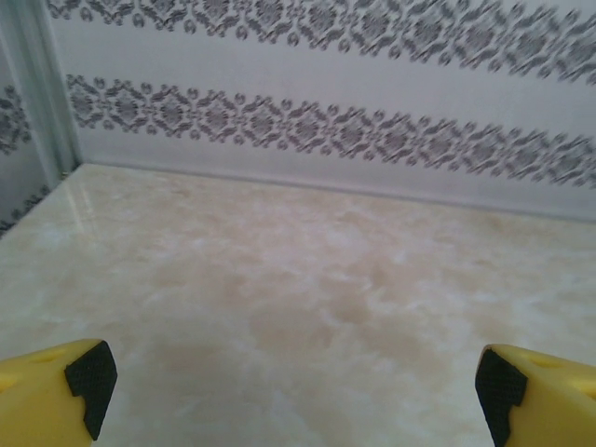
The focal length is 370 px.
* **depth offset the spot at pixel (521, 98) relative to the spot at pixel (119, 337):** 15.8 centimeters.
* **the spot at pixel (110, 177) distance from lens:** 47.3 centimeters.
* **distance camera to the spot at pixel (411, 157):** 50.2 centimeters.
